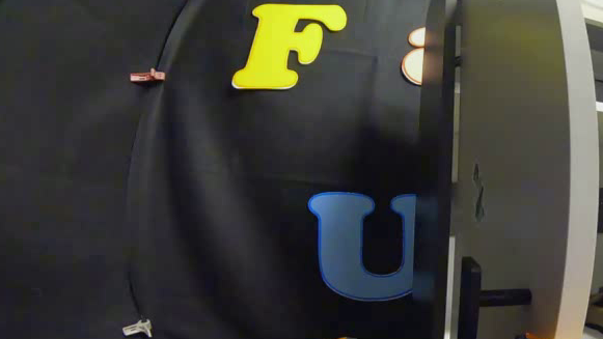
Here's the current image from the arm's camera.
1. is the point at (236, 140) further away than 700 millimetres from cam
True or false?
True.
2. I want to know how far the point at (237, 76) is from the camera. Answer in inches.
35.3
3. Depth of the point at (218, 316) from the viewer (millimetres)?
845
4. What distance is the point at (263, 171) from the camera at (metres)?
0.860
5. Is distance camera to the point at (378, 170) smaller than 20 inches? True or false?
False.
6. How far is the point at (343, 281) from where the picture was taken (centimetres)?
81.3
